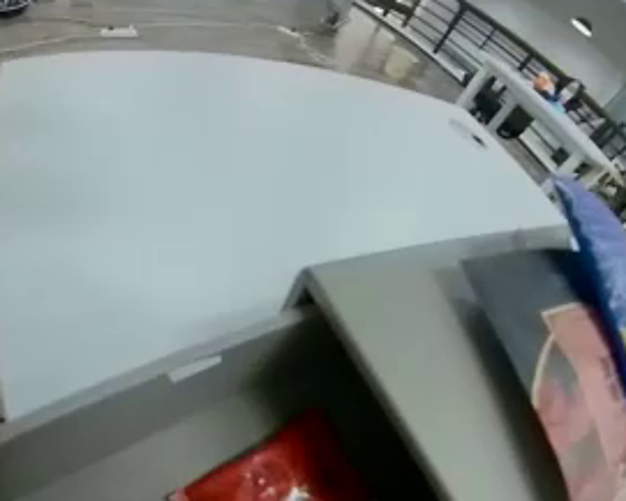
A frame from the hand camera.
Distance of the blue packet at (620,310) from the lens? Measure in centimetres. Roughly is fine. around 9 centimetres
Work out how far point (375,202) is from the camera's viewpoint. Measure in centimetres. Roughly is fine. around 25 centimetres
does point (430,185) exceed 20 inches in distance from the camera no
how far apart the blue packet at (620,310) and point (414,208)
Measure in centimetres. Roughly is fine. around 19 centimetres
